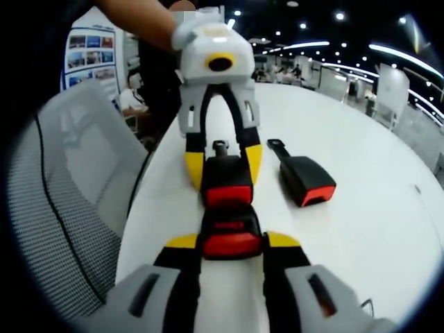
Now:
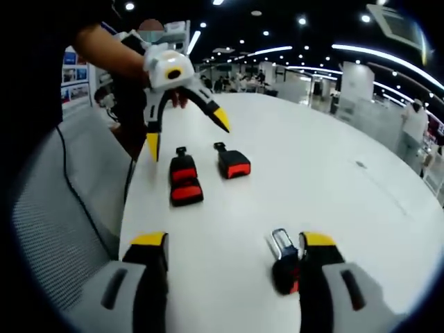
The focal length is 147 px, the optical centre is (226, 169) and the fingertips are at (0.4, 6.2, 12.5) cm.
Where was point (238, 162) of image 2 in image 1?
[321, 184]
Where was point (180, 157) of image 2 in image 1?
[218, 157]
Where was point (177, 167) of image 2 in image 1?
[220, 180]
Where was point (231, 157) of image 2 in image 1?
[308, 174]
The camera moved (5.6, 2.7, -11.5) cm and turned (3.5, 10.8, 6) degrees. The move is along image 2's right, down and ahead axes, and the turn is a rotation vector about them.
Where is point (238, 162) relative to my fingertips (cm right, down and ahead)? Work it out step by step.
Same point in image 1: (321, 184)
Lens distortion: too large to triangulate
Depth ≈ 26.7 cm
Right of the camera = (x − centre x) × depth ÷ focal length = (238 − 226) × 26.7 ÷ 147 = 2.2 cm
Down from the camera = (y − centre y) × depth ÷ focal length = (162 − 169) × 26.7 ÷ 147 = -1.3 cm
From the fingertips = (right, down, depth) − fingertips = (2.2, -1.3, 26.7) − (0.4, 6.2, 12.5) = (1.8, -7.5, 14.2) cm
Is that point where the fingertips would close? no
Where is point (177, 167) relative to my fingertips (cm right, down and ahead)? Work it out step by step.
Same point in image 1: (220, 180)
Lens distortion: small
Without the rotation = (220, 180) rotated by (-3.5, -10.8, -6) degrees = (193, 192)
Disparity in y = 192 − 167 = 25 px
Pixels from centre = 192 − 169 = 23 px
Depth = (focal length × move down − pixels from centre × move ahead) ÷ disparity = (147 × 2.7 − 23 × (-11.5)) ÷ 25 = (396.9 − (-264.5)) ÷ 25 = 661.4 ÷ 25 = 26.5 cm
Right of the camera ≈ -9.1 cm
Down from the camera ≈ -0.4 cm
From the fingertips = (right, down, depth) − fingertips = (-9.1, -0.4, 26.5) − (0.4, 6.2, 12.5) = (-9.5, -6.6, 14.0) cm
Is that point where the fingertips would close? no
